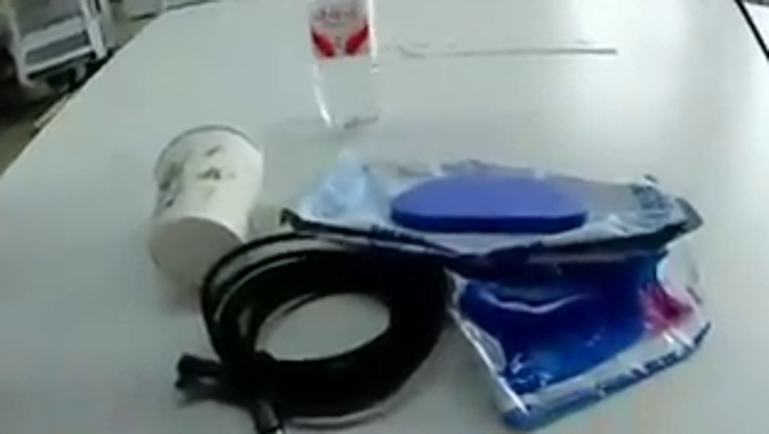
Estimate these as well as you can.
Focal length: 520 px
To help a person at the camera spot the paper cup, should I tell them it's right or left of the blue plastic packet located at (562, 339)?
left
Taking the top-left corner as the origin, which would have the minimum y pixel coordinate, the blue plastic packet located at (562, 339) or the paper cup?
the paper cup
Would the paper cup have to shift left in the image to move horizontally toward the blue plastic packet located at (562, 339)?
no
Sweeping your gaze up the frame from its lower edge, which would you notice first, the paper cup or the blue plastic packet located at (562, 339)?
the blue plastic packet
